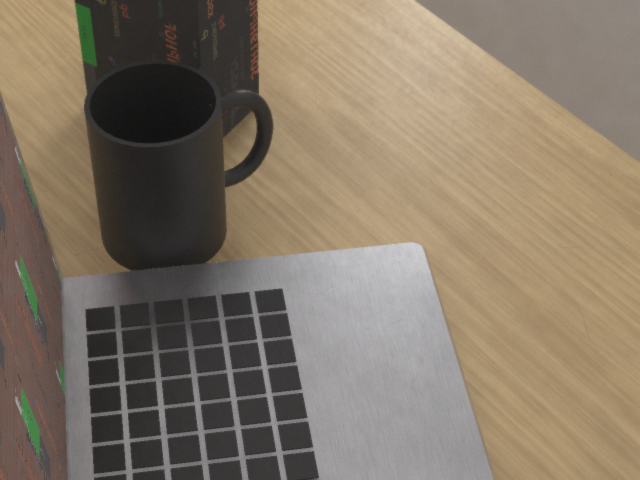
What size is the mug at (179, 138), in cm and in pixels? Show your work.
Physical size ~ 11.8 cm
Edges: (172, 61), (193, 264)
Size in pixels = sqrt((193 - 172)**2 + (264 - 61)**2) = 204 px
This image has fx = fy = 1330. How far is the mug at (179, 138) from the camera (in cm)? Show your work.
Depth = focal length * physical size / size in pixels = 1330 * 11.8 / 204 = 76.9 cm
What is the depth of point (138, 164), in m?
0.719
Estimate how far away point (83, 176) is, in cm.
84.0
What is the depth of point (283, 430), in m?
0.687
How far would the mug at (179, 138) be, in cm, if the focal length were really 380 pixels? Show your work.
Depth = focal length * physical size / size in pixels = 380 * 11.8 / 204 = 22.0 cm
